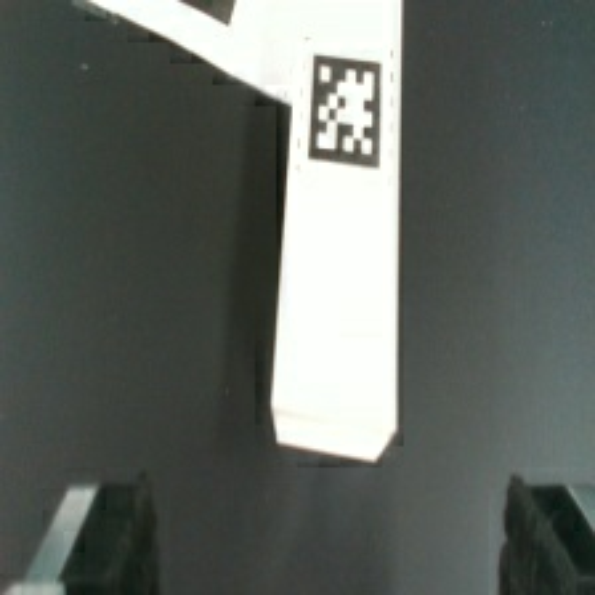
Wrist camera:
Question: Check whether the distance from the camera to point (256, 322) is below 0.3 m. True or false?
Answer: True.

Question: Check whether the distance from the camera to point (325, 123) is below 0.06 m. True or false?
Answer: False.

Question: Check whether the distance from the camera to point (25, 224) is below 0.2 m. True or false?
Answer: True.

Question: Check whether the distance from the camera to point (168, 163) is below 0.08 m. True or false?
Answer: False.

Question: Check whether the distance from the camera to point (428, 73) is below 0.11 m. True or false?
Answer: False.

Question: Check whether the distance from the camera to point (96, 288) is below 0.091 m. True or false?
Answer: False.

